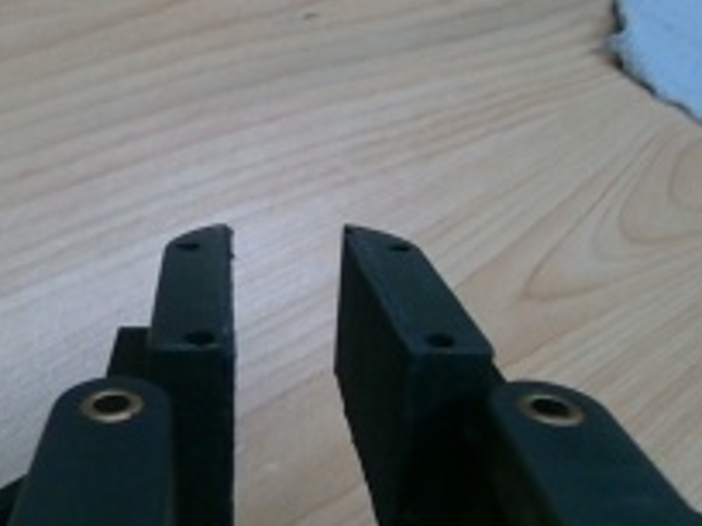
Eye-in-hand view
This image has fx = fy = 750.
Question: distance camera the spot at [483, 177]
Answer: 0.219 meters

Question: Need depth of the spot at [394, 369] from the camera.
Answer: 0.080 meters

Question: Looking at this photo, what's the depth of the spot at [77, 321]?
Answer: 0.144 meters

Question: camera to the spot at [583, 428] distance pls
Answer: 0.072 meters

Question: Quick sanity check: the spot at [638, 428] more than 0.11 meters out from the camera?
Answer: yes

